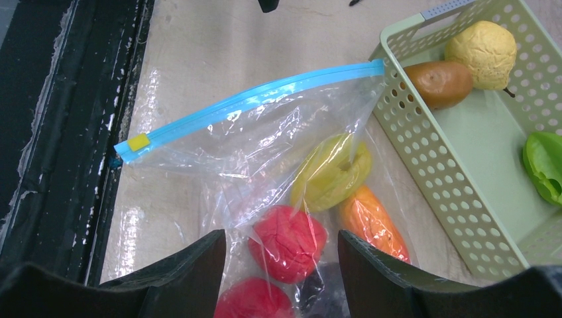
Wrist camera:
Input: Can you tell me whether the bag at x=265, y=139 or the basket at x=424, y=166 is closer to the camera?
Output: The bag.
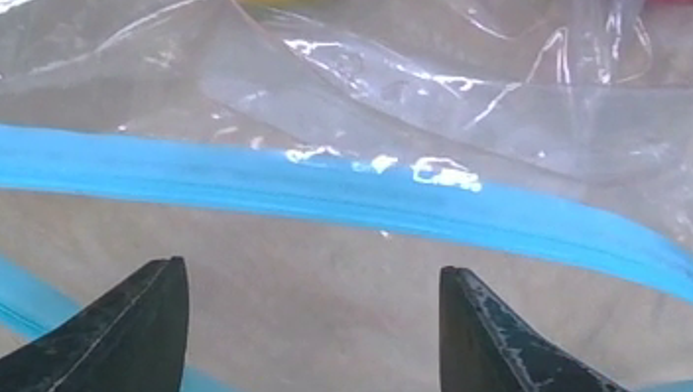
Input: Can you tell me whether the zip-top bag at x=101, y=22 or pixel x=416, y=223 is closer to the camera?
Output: Pixel x=416, y=223.
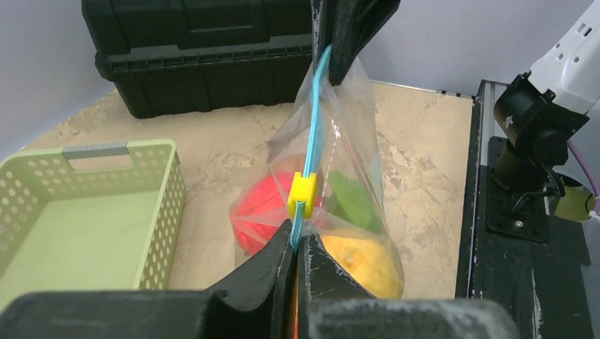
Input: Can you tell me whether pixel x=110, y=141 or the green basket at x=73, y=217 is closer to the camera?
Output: The green basket at x=73, y=217.
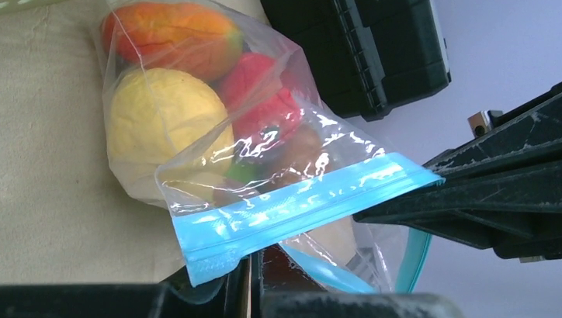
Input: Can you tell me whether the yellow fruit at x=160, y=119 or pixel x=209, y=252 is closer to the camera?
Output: Pixel x=209, y=252.
